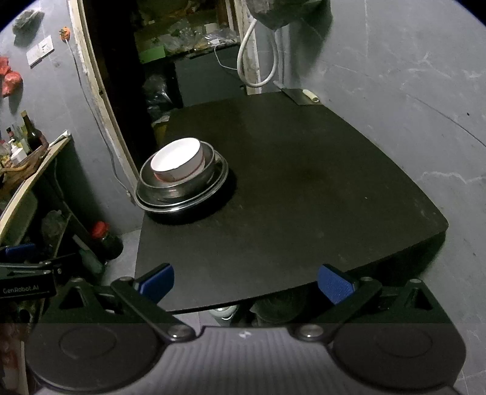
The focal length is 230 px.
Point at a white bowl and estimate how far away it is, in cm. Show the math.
Location: (181, 156)
Endpoints: (154, 173), (202, 147)
Size in pixels = sqrt((202 - 154)**2 + (173 - 147)**2) = 55 px
Physical size ~ 8.2 cm
Distance from the camera = focal length * physical size / size in pixels = 230 * 8.2 / 55 = 34.3 cm
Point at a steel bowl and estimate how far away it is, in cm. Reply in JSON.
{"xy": [154, 192], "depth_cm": 31.1}
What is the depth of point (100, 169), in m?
1.03
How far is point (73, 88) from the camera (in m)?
0.70
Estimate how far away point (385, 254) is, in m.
0.24
